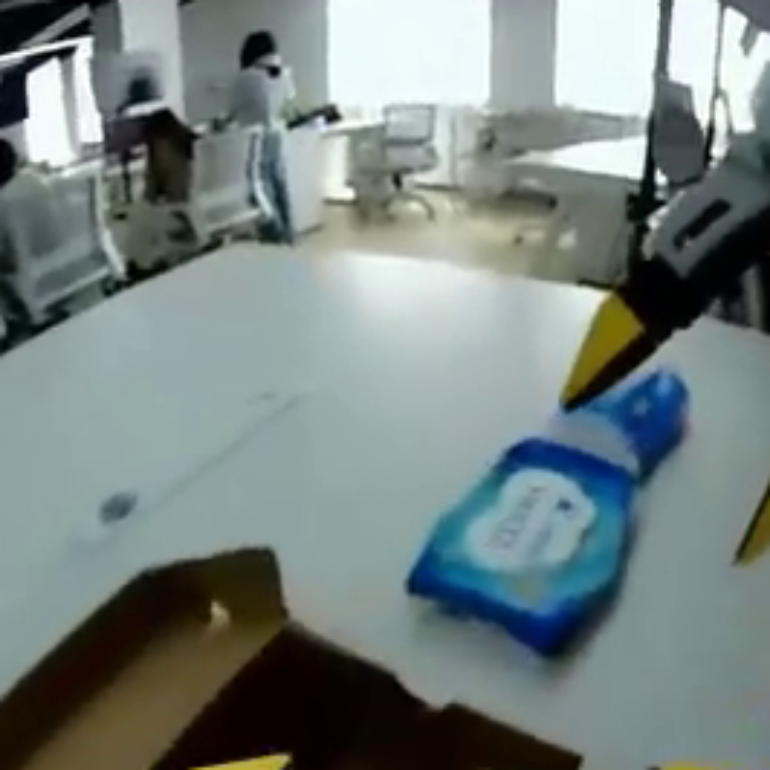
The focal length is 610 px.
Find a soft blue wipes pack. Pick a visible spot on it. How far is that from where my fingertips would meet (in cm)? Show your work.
Where the fingertips would meet: pixel (460, 712), depth ≈ 12.4 cm
Soft blue wipes pack: pixel (522, 557), depth ≈ 39.2 cm
Forward = object depth - fingertip depth = 39.2 - 12.4 = 26.8 cm
Right of the fingertips ≈ 3.5 cm
Down from the fingertips ≈ 0.1 cm
Total distance = √(forward² + right² + down²) = √(26.8² + 3.5² + 0.1²) = 27.0 cm
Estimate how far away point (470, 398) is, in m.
0.63
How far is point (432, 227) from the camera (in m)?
3.91
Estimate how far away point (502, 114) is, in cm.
404.6
